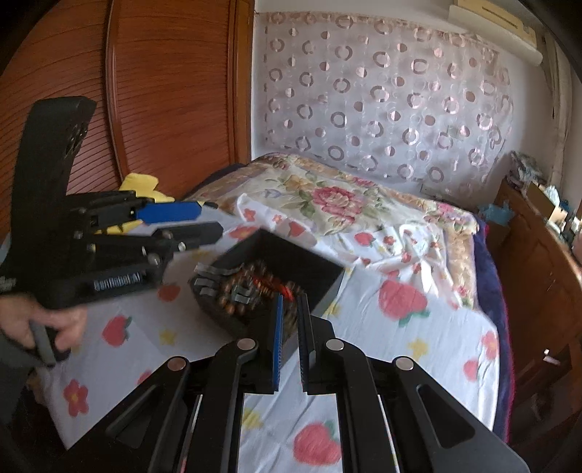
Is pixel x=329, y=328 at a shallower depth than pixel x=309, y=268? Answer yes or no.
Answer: Yes.
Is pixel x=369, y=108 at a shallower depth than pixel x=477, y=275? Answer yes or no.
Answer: No.
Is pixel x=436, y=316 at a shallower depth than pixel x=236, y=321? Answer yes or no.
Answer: No.
